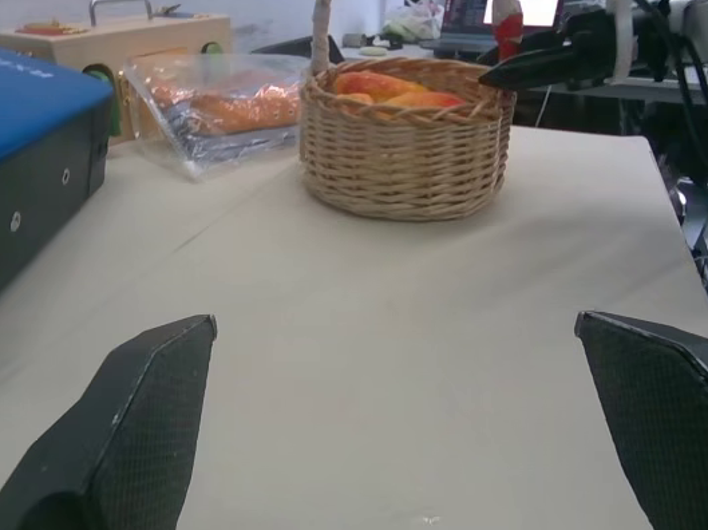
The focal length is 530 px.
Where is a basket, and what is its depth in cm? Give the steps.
Position in the image: (406, 158)
Opposite edges: (302, 85), (512, 120)
Size in the image = sqrt((512 - 302)**2 + (120 - 85)**2) = 213 px
Actual size ~ 18.1 cm
Distance from the camera = focal length * actual size / size in the image = 530 * 18.1 / 213 = 45.0 cm
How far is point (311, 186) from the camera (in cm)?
50.8
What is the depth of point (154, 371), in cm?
7.3
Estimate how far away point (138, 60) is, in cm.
62.6
